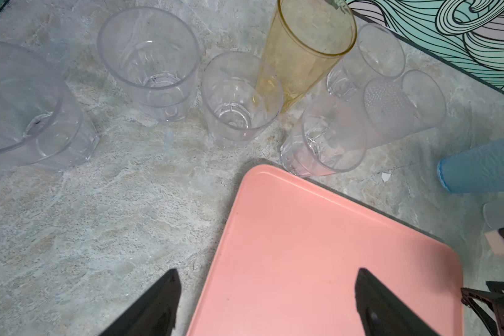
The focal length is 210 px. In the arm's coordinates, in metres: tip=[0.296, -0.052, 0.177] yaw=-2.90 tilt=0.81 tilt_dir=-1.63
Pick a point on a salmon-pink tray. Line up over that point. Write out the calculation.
Salmon-pink tray: pixel (300, 239)
Going straight down, the gripper lands at: (226, 244)
Offset right in the image ≈ 0.096 m
Offset up in the image ≈ 0.002 m
Image right, in the arm's axes = (cos(yaw), sin(yaw)) = (cos(-2.90), sin(-2.90)) = (-0.971, -0.239)
Image up, in the arm's axes = (-sin(yaw), cos(yaw)) = (0.239, -0.971)
Move = offset right · image right + offset up · image up = 0.096 · (-0.971, -0.239) + 0.002 · (0.239, -0.971) = (-0.093, -0.025) m
Goal = tip + move = (0.296, -0.052) + (-0.093, -0.025) = (0.203, -0.077) m
Length of the move = √((-0.093)² + (-0.025)²) = 0.096 m
Lined up before moving (within 0.02 m)? 0.096 ≥ 0.02, so no
